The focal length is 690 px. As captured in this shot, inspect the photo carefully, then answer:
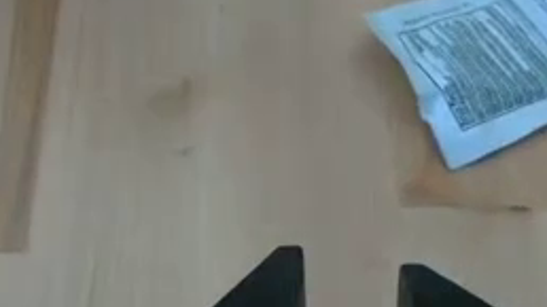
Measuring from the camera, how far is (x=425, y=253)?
16.2 centimetres

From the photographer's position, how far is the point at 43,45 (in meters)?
0.179

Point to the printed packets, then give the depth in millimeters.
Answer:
[535, 20], 204 millimeters

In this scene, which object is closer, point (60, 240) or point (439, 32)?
point (60, 240)

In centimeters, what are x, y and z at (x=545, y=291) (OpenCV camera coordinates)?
(6.5, 3.3, 16.1)

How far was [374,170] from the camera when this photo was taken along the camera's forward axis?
0.564ft

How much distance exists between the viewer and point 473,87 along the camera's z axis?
0.183m

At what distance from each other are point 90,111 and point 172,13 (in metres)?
0.038

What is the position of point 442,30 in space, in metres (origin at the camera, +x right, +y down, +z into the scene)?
(0.048, -0.035, 0.195)

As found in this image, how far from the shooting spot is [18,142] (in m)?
0.163

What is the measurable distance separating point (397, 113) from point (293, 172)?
0.035 metres

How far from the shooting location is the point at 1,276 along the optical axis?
0.480ft

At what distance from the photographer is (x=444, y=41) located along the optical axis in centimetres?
19.2

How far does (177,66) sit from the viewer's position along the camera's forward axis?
7.12 inches

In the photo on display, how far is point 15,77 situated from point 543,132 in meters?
0.139

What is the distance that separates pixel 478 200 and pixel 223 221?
6.4cm

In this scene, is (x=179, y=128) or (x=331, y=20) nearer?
(x=179, y=128)
